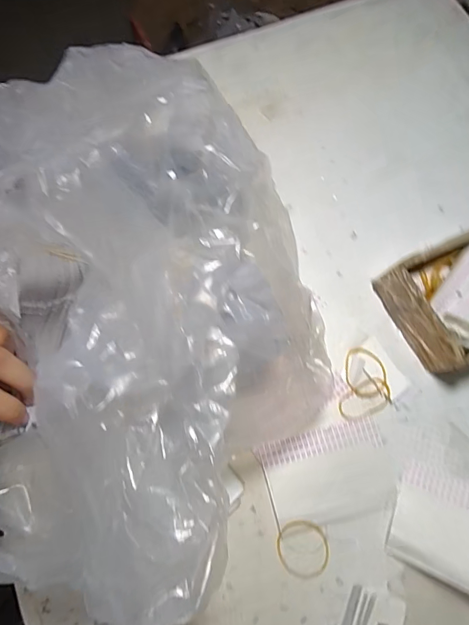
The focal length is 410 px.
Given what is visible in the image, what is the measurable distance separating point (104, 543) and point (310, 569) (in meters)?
0.240

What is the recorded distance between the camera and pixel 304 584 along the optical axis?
34.9cm

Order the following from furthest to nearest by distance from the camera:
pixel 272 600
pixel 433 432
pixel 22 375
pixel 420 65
pixel 420 65
pixel 433 432
pixel 272 600
pixel 22 375

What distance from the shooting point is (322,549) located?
1.168ft

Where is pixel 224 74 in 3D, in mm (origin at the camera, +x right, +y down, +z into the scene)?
(-12, -276, 452)

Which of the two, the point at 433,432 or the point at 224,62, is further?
the point at 224,62

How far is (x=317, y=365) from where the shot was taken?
335 mm

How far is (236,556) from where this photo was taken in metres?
0.351

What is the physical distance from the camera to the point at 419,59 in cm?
48.9

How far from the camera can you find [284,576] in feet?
1.143

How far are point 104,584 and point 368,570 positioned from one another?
26.1 centimetres

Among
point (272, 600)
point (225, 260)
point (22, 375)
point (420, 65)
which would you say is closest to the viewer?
point (225, 260)

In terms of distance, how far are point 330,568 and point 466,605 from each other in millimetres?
118

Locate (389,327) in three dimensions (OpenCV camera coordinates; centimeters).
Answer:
(15.0, 1.3, 40.9)

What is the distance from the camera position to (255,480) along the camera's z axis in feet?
1.196

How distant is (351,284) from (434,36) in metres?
0.345

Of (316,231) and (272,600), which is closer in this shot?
(272,600)

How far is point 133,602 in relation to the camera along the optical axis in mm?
176

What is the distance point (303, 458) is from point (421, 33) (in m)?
0.519

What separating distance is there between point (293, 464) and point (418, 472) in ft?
0.356

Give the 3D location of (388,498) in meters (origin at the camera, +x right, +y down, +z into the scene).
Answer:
(0.130, 0.158, 0.365)

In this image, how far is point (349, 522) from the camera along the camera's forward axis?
1.185 ft

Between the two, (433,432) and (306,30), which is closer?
(433,432)
